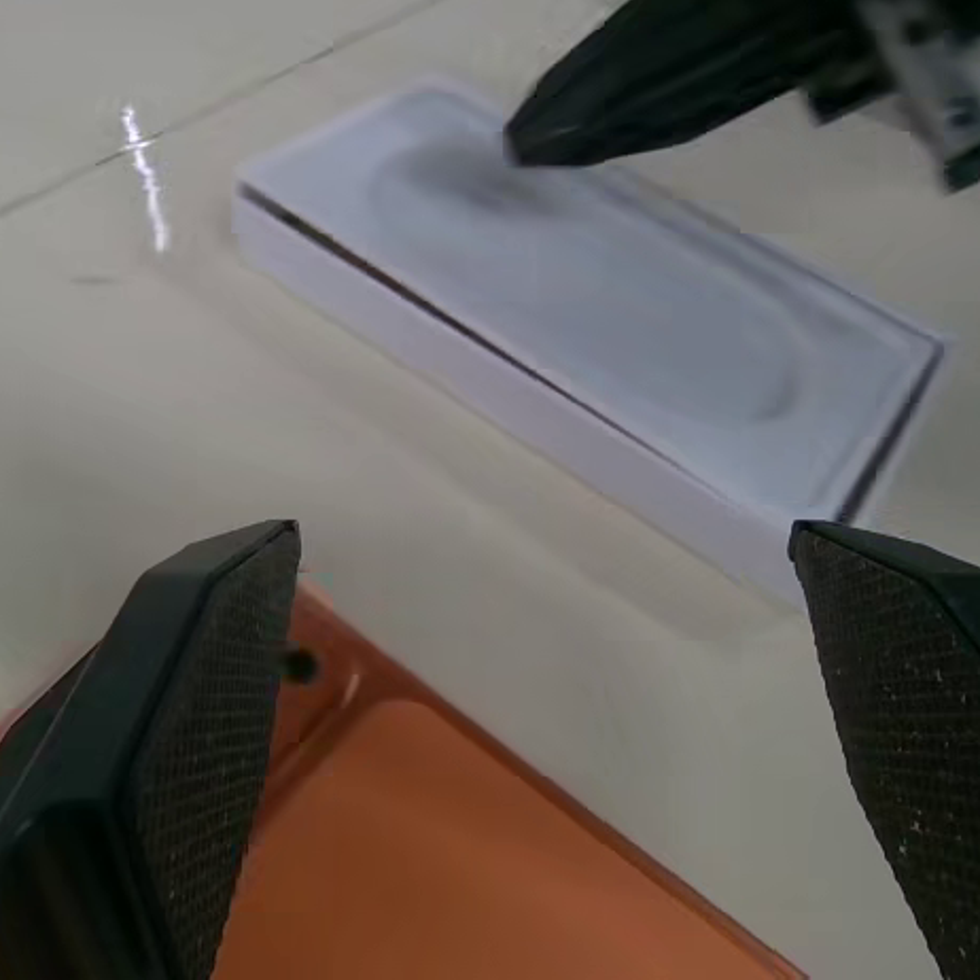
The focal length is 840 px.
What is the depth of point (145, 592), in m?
0.076
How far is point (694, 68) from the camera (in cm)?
18.3
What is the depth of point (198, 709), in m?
0.069
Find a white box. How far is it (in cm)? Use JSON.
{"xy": [707, 380], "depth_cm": 19.0}
